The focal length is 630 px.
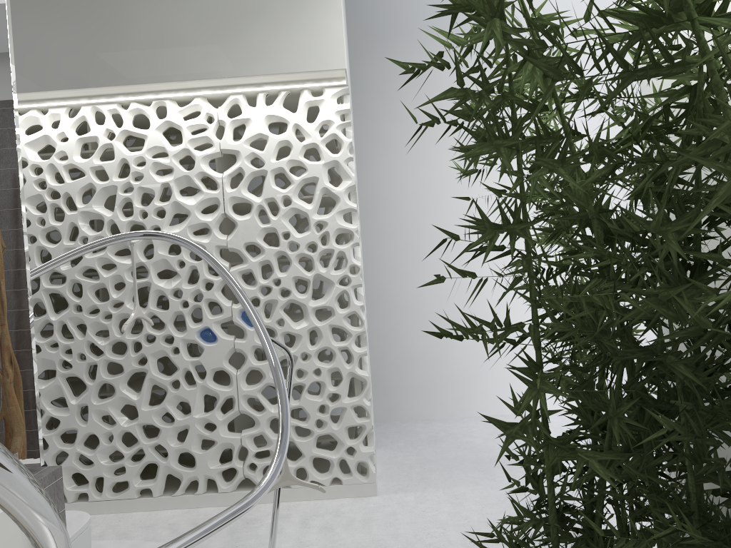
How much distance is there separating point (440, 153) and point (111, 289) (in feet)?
12.6

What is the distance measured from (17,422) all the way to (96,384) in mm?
2357

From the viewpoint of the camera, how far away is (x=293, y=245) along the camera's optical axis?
706 centimetres

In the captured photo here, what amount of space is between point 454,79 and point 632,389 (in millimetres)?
5781

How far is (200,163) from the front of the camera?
15.7ft

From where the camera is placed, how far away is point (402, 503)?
15.1ft

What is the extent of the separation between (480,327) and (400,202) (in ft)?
17.7

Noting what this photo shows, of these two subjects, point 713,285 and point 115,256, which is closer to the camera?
point 713,285

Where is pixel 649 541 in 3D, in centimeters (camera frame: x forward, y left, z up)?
(172, -77, -73)

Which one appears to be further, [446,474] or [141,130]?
[446,474]

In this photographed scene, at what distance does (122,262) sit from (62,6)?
1834 millimetres

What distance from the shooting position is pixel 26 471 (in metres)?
0.91

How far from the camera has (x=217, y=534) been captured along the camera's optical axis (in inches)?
168

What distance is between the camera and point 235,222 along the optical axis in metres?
4.82

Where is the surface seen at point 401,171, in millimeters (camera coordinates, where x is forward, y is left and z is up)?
(7034, -401, 1138)

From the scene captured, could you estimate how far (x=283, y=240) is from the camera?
4.79 meters

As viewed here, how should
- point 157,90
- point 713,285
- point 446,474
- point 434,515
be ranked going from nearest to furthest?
1. point 713,285
2. point 434,515
3. point 157,90
4. point 446,474

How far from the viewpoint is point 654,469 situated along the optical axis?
2146 millimetres

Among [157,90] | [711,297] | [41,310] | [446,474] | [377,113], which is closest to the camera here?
[711,297]

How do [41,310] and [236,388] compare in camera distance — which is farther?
[41,310]

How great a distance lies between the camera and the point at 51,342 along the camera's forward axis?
4839 mm

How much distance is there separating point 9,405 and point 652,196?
99.4 inches

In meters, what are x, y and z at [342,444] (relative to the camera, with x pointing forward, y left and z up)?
(4.81, 0.18, -1.29)
